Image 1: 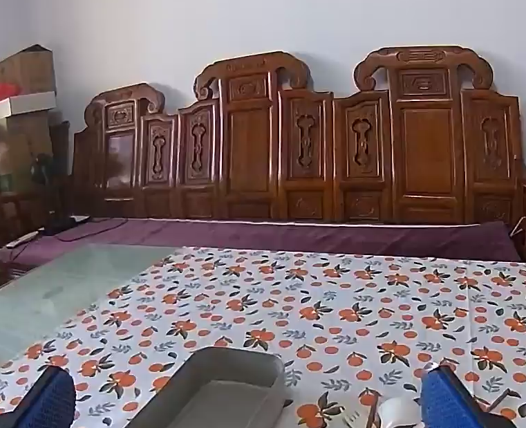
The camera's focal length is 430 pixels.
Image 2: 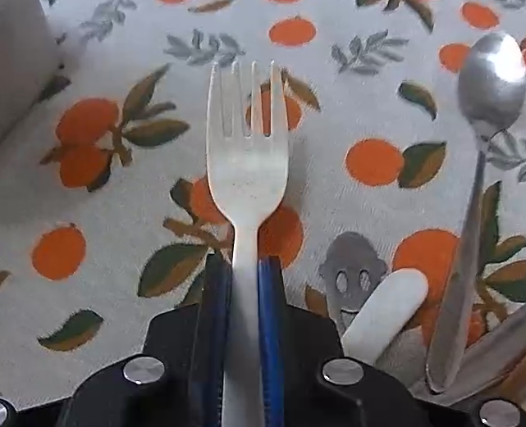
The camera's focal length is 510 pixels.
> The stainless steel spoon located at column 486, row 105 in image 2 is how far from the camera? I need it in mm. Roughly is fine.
Approximately 180 millimetres.
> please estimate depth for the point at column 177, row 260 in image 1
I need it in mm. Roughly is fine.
Approximately 1003 millimetres.
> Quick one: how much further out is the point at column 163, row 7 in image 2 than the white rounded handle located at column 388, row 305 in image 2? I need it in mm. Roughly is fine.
Approximately 92 millimetres.
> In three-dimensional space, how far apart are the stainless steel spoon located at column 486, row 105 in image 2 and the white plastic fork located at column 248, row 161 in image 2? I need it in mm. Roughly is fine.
Approximately 99 millimetres.
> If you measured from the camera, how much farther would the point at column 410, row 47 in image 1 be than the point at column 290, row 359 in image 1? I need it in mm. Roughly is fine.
Approximately 867 millimetres.
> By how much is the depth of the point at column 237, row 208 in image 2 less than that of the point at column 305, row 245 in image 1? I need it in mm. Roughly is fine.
1217 millimetres.
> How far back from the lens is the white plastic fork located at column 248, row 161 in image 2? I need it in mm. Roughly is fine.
Approximately 152 millimetres.
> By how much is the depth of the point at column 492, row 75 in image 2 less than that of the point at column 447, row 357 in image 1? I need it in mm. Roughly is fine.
348 millimetres.
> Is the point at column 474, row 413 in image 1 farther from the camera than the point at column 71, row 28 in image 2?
No.
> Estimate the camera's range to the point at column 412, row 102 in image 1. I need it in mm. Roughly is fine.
Approximately 1464 millimetres.
